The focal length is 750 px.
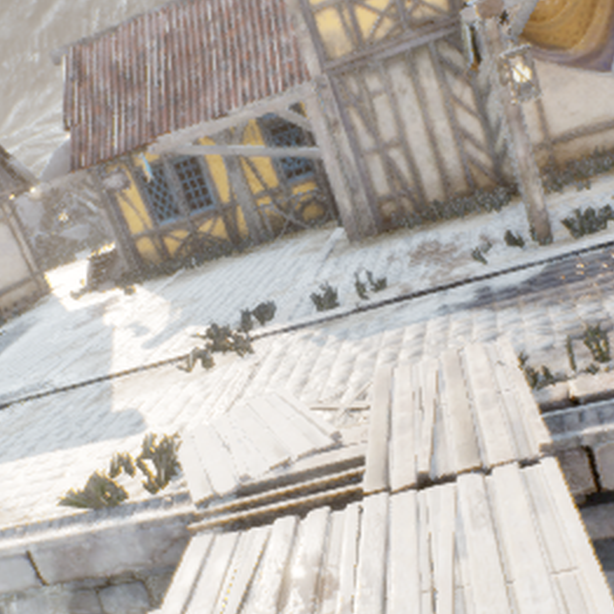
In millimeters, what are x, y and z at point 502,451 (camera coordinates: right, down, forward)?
(1229, 912, 4720)

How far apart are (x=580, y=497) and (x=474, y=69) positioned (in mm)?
8421

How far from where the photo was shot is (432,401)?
5689mm

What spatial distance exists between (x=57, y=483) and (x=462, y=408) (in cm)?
433

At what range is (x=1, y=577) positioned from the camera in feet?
21.1

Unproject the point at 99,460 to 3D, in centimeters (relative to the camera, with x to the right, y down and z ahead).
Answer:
(-216, 160, 772)

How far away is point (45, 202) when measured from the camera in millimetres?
32838

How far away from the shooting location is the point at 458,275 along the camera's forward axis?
9396 millimetres

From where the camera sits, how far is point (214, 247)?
17415mm

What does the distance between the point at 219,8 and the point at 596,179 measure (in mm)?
9957

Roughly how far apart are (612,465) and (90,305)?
14.2m

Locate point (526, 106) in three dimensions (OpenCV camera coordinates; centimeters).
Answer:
(361, -330, 1252)

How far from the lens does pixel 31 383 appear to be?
39.4ft

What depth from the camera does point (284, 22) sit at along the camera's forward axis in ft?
54.8

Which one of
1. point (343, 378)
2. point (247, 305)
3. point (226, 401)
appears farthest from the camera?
point (247, 305)

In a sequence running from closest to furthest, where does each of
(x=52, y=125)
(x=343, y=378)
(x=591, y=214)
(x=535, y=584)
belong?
(x=535, y=584) < (x=343, y=378) < (x=591, y=214) < (x=52, y=125)

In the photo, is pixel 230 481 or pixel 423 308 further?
pixel 423 308

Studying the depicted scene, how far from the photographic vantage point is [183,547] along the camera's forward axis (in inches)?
233

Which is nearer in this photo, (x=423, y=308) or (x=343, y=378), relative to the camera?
(x=343, y=378)

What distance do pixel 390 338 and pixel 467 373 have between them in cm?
221

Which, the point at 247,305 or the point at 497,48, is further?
the point at 247,305

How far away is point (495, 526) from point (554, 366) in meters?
2.48

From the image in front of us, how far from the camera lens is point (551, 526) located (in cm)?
391
